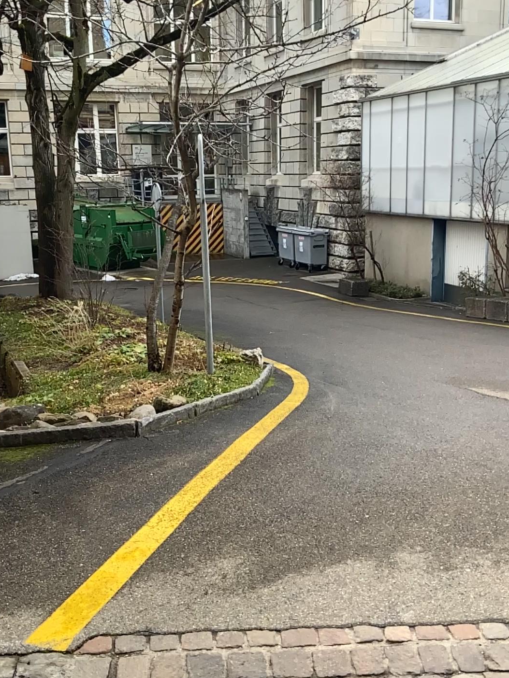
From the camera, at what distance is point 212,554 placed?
3.30m

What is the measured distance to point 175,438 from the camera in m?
4.99

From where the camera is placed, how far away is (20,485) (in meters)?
4.10

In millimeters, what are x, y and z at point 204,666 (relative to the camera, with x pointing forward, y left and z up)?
(2559, 161, -1070)

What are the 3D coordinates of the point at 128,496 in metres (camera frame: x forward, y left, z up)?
(3.95, 0.64, -0.80)

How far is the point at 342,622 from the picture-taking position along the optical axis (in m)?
2.79

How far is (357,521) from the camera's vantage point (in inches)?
144

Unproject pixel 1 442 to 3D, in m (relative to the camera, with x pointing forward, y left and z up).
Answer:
(4.86, 1.58, -0.64)

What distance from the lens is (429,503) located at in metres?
3.89

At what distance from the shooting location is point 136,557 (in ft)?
10.7

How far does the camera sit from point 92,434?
5.04m

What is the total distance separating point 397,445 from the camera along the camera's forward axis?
491 cm

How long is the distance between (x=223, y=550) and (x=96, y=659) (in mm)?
862
